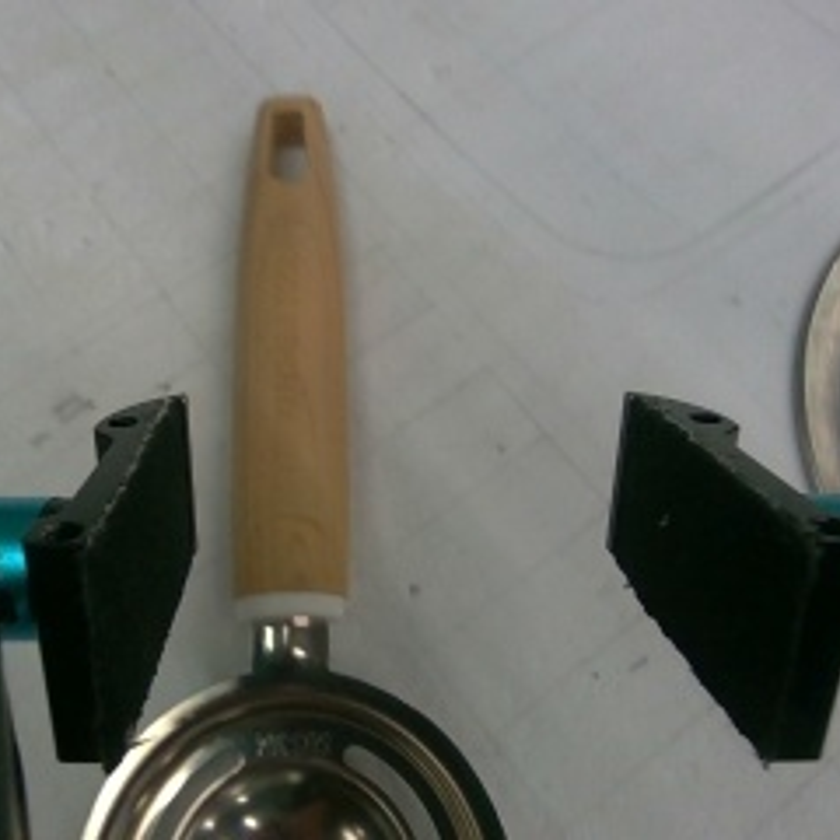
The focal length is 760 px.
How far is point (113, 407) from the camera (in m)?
0.17
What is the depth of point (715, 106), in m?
0.19
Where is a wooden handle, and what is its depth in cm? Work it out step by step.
Location: (285, 351)
Endpoints: (236, 355), (344, 355)
Apparent size = 344 - 236 = 108 px
True size ≈ 2.2 cm
Distance from the camera = focal length × true size / apparent size = 760 × 2.2 / 108 = 15.5 cm
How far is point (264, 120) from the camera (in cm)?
18.0
